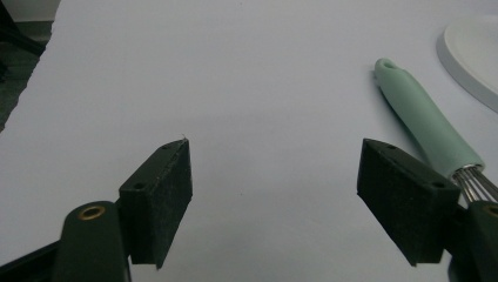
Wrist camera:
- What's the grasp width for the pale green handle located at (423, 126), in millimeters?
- My estimate is 24 mm.
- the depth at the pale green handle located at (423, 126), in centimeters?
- Estimated at 16.8 cm.
